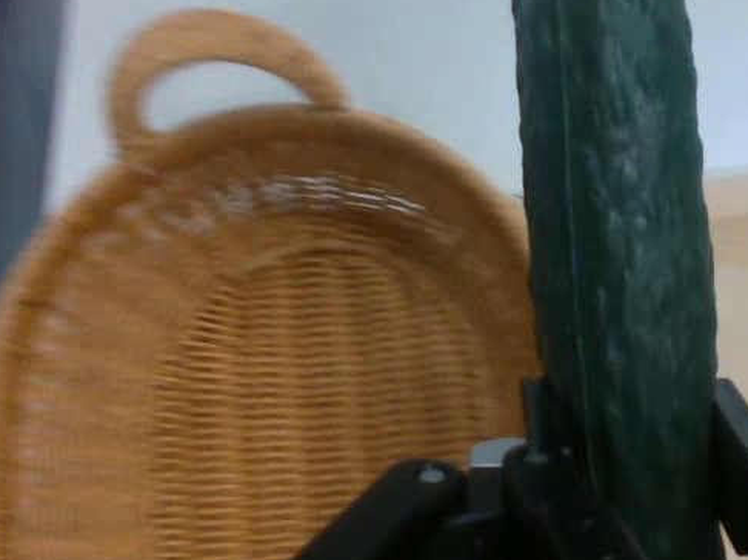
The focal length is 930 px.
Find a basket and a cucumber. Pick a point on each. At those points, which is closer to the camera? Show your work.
Basket: pixel (274, 308), depth ≈ 46.0 cm
Cucumber: pixel (613, 150), depth ≈ 14.9 cm
Compare the depths: 14.9 < 46.0
Closer to the camera: cucumber
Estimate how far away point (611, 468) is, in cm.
14.8
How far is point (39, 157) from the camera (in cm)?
52.2
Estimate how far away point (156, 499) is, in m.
0.438
